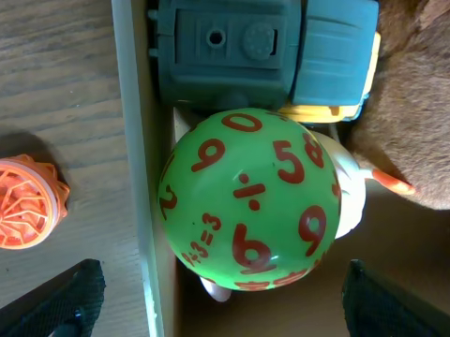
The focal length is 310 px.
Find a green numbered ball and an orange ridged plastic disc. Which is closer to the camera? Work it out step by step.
Green numbered ball: at (248, 200), depth ≈ 9.1 cm
Orange ridged plastic disc: at (12, 200), depth ≈ 16.2 cm
Comparison: 9.1 < 16.2
Closer to the camera: green numbered ball
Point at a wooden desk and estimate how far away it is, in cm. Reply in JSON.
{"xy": [10, 75], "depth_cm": 17.0}
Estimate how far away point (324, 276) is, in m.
0.202
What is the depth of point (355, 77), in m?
0.113
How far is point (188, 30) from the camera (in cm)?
10.5
